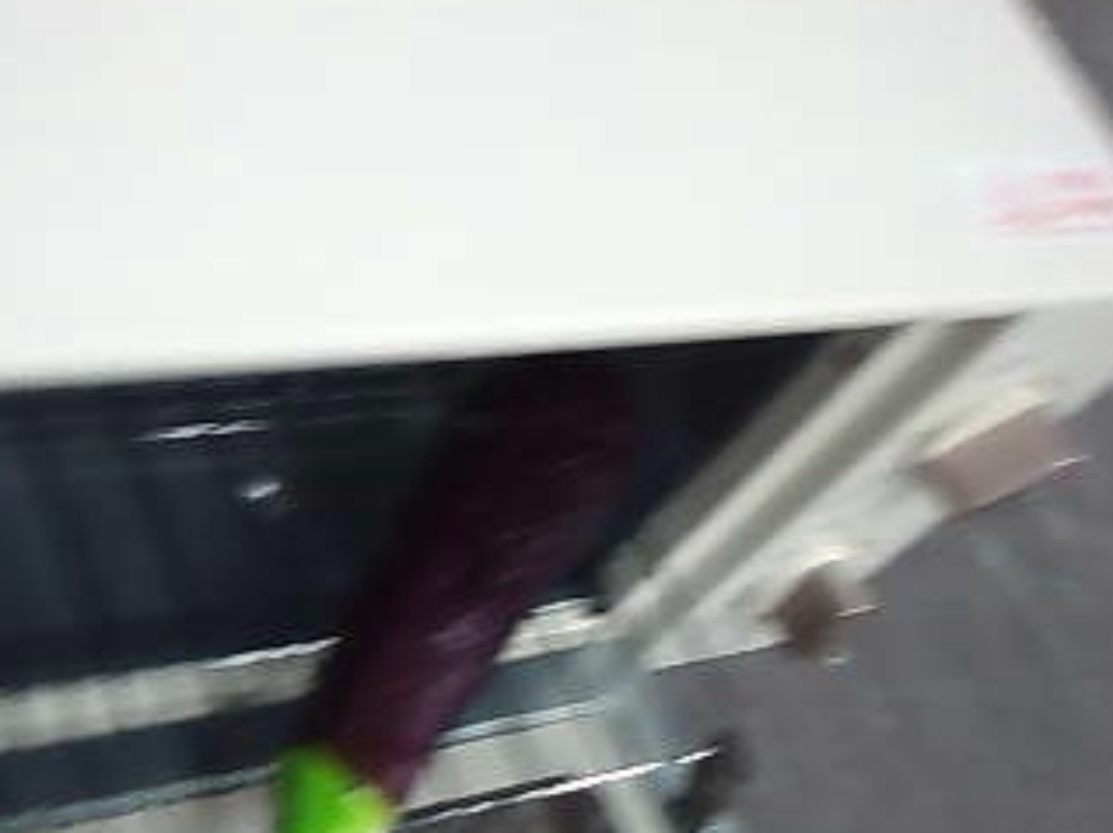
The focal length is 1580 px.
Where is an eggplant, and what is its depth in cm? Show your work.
Location: (519, 484)
Endpoints: (363, 588), (487, 667)
Span in pixels = √((487 − 363)² + (667 − 588)²) = 147 px
Real span ≈ 3.3 cm
Distance = focal length × real span / span in pixels = 1580 × 3.3 / 147 = 35.5 cm
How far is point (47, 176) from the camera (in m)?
0.241
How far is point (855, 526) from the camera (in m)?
0.417
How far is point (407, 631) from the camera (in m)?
0.349
